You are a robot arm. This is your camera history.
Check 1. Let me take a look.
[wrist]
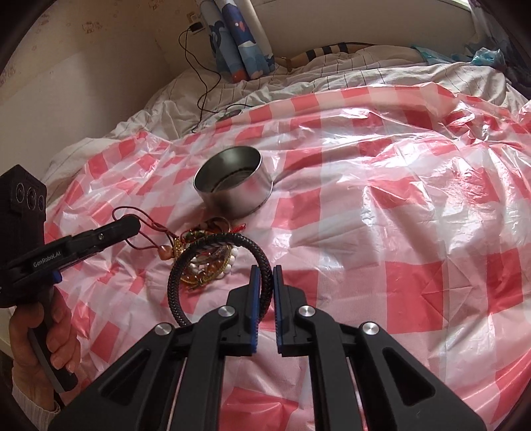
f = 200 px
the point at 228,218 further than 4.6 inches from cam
yes

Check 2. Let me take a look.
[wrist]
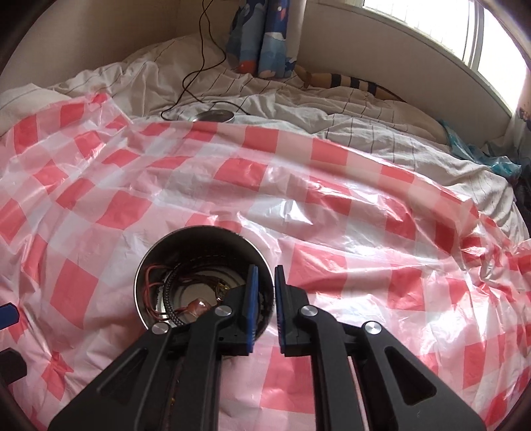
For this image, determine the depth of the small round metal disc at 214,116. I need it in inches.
15.2 inches

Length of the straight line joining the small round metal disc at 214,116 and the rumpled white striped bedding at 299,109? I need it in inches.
8.4 inches

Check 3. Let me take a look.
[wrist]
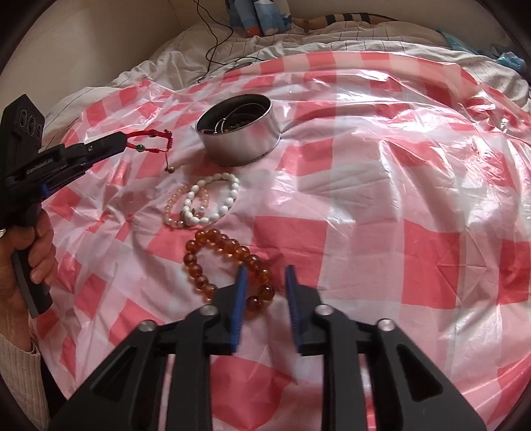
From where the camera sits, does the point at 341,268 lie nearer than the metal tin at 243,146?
yes

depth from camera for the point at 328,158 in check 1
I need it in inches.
10.8 inches

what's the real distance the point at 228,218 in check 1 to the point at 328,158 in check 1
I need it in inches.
6.4 inches

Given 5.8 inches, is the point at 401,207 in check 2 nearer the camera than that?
no

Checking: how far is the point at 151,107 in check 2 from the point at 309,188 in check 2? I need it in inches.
19.4 inches

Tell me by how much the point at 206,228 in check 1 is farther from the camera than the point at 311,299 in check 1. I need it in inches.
3.8 inches

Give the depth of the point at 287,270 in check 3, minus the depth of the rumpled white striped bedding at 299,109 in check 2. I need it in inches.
-13.4 inches

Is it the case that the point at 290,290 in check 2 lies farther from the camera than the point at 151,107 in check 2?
no

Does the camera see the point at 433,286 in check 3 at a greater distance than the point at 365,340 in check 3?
yes

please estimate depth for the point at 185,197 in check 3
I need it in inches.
8.5 inches

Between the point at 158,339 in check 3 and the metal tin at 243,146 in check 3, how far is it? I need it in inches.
7.8 inches

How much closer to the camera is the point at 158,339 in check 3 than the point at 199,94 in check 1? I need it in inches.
23.6 inches

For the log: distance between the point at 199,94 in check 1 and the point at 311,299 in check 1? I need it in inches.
32.2 inches

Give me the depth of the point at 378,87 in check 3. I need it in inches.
9.4 inches

